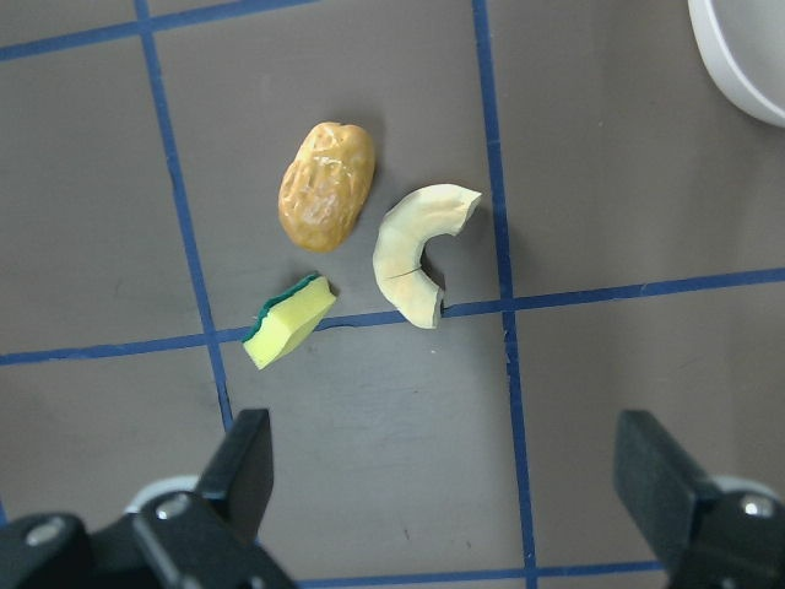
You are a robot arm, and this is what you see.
Question: Longest side of the yellow-and-green sponge wedge — how long? Report lengths in centimetres.
Answer: 7.5 centimetres.

Question: I want to know how far the yellow-and-green sponge wedge at pixel (292, 313) is from the cream curved slice at pixel (437, 209). Report lengths in centimetres.
Answer: 12.5 centimetres.

